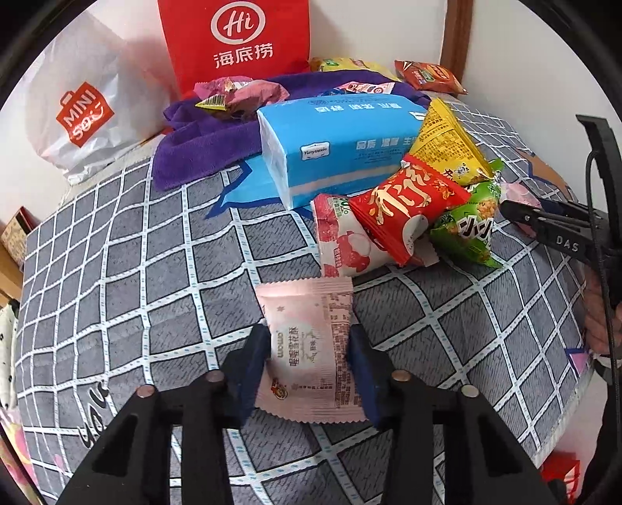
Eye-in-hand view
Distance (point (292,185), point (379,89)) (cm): 24.8
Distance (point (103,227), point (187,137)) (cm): 13.3
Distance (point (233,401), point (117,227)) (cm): 20.8
